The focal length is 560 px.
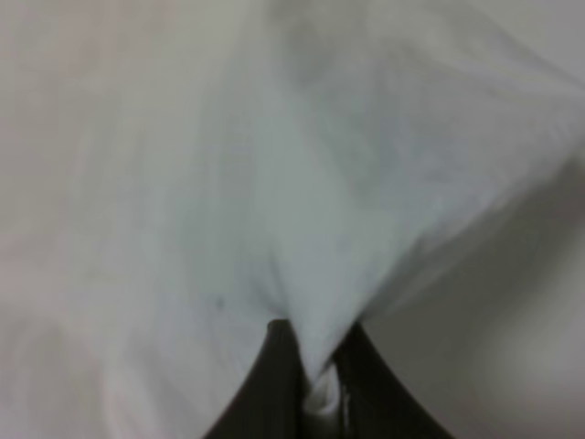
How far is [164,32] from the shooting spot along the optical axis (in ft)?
0.74

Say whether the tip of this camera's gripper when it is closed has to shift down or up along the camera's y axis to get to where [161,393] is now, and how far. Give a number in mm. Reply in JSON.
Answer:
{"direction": "down", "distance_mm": 33}

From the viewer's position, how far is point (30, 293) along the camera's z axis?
0.22 meters

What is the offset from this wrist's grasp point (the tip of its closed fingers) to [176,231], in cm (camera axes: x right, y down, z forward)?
(-4.6, -2.6, 8.6)

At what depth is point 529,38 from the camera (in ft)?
0.76

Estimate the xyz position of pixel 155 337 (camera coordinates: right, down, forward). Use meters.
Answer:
(-0.051, 0.043, 0.204)

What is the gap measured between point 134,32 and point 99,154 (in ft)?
0.18

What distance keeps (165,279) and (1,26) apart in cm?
12.1

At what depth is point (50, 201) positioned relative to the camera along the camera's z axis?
22.1 cm

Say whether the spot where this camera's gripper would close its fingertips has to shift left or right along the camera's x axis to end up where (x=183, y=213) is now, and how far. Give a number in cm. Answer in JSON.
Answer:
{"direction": "left", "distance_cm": 4.4}

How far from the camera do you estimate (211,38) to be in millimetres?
209

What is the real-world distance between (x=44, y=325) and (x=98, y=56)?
0.11 m

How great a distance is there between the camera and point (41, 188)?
0.22m

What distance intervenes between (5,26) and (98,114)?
5.1cm

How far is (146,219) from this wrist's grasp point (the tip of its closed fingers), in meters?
0.11

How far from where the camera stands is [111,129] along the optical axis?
20.9cm

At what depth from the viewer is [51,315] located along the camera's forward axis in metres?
0.22

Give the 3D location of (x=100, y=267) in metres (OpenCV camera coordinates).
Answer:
(-0.072, 0.018, 0.209)

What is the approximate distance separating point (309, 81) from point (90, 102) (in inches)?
3.56

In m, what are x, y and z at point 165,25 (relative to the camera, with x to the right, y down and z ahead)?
(-0.052, -0.078, 0.225)

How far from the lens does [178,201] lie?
0.679 feet
